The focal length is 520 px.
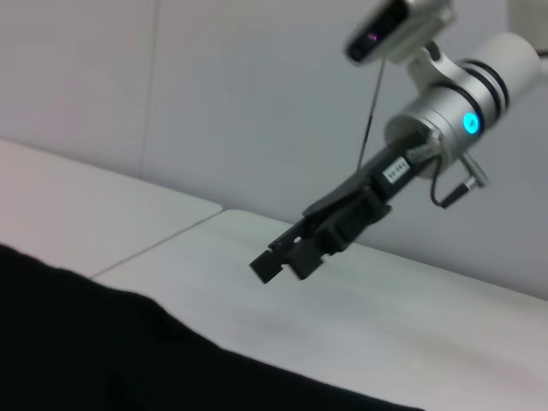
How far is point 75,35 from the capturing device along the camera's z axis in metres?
0.901

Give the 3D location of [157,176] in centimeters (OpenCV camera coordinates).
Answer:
(-19.3, -5.6, 91.5)

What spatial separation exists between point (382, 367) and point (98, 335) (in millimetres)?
260

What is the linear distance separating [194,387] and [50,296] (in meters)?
0.178

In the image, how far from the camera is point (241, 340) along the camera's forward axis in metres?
0.490

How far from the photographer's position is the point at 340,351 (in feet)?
1.663

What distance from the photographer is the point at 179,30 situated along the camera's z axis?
0.843m

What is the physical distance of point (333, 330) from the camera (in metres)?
0.543

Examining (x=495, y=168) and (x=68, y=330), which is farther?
(x=495, y=168)

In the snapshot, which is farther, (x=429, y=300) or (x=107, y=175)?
(x=107, y=175)

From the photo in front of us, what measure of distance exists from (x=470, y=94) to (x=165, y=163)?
0.584 meters

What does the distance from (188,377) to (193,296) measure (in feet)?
0.476

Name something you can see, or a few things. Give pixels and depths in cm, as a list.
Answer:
- pale wall (215, 86): 84.6 cm

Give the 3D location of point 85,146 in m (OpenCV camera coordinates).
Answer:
(-0.330, -0.111, 0.947)

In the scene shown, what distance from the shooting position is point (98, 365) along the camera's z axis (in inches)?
16.11

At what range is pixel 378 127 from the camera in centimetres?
78.0

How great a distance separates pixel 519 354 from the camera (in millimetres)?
573

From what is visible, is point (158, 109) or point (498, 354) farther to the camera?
point (158, 109)
